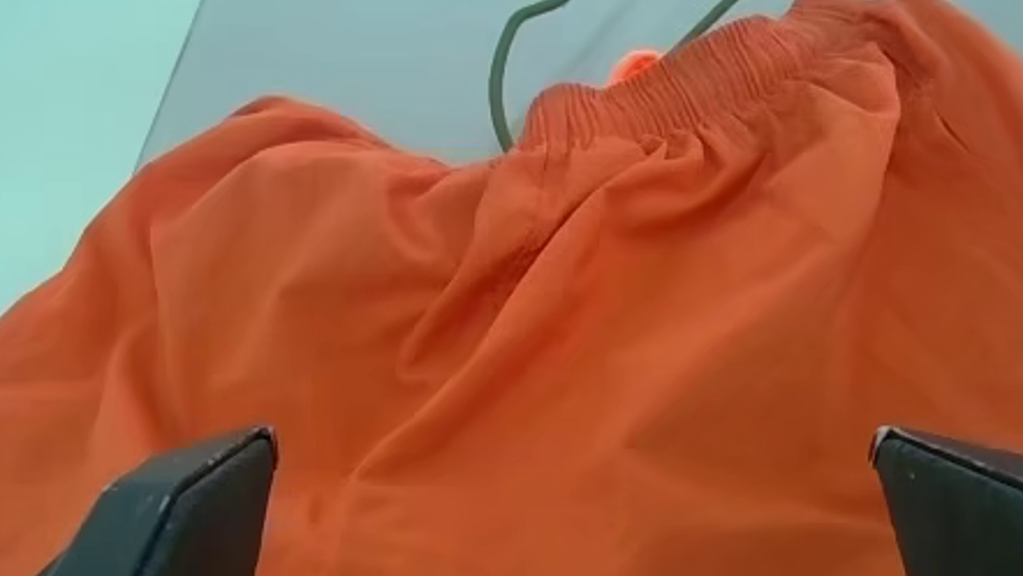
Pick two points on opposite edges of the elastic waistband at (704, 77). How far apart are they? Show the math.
Real size ~ 12.0 cm
Edge pixels: (519, 147), (855, 21)
Size in the image = sqrt((855 - 519)**2 + (147 - 21)**2) = 359 px
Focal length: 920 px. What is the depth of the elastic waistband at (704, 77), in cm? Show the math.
Depth = focal length * real size / size in the image = 920 * 12.0 / 359 = 30.8 cm
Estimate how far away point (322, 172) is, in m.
0.322
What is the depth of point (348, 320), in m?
0.304
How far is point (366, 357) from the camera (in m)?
0.298
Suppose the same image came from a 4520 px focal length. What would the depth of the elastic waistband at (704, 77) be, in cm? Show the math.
Depth = focal length * real size / size in the image = 4520 * 12.0 / 359 = 151.1 cm
